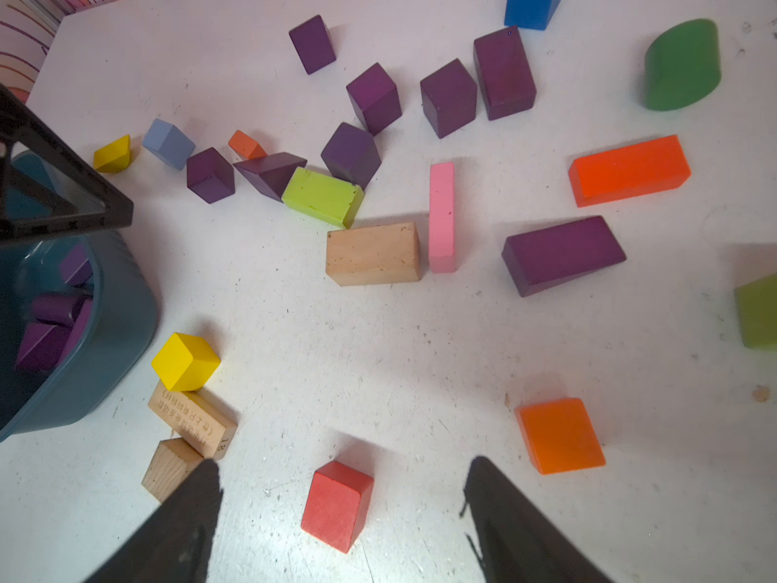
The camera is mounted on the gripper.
If the yellow cube located at (185, 363) and the red block located at (340, 488) traded places in a tray, with the red block located at (340, 488) moving to where the yellow cube located at (185, 363) is, which way in the image would the red block located at (340, 488) move, right or left?
A) left
B) right
A)
An arm moving in from the image's right side grabs the first object it reaches horizontally. Which is it, the red block located at (340, 488) or the yellow cube located at (185, 363)?
A) the yellow cube
B) the red block
B)
